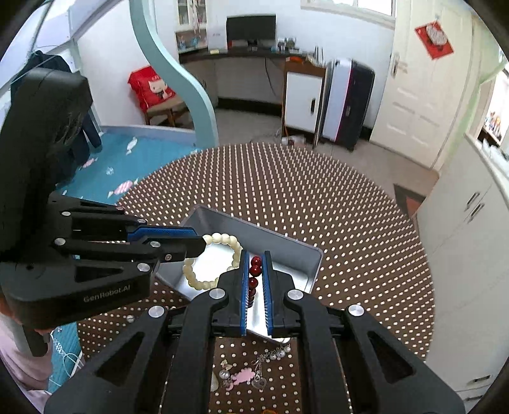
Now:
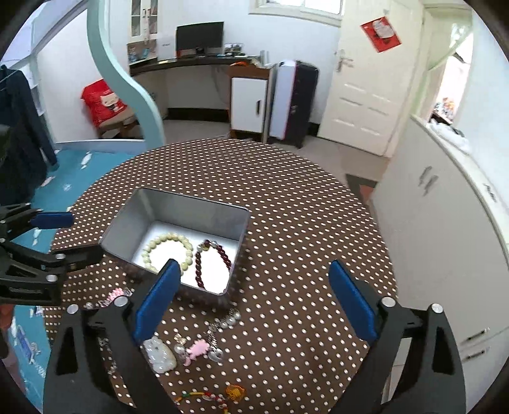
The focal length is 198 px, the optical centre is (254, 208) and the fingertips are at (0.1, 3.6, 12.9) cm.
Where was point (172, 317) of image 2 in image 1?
[223, 343]
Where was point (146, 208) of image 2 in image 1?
[203, 223]
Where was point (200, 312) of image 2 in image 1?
[251, 341]
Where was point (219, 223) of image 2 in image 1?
[281, 253]
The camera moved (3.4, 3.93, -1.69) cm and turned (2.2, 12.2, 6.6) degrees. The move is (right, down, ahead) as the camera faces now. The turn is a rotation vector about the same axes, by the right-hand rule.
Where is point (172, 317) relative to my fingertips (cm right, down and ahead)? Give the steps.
Same point in image 1: (223, 343)
Lens distortion: too large to triangulate
Depth by eye ≈ 17.4 cm
Right of the camera ≈ -8.6 cm
Down from the camera ≈ 11.6 cm
From the fingertips = (right, down, depth) - fingertips = (-8.6, 11.6, 17.4) - (0.1, 3.6, 12.9) = (-8.7, 8.0, 4.5) cm
Would the fingertips close on that exact spot? no
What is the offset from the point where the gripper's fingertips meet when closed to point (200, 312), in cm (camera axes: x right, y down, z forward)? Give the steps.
Same point in image 1: (251, 341)
Lens distortion: too large to triangulate
Depth by eye ≈ 18.2 cm
Right of the camera ≈ -5.6 cm
Down from the camera ≈ 11.0 cm
From the fingertips = (right, down, depth) - fingertips = (-5.6, 11.0, 18.2) - (0.1, 3.6, 12.9) = (-5.7, 7.4, 5.3) cm
Would the fingertips close on that exact spot? no
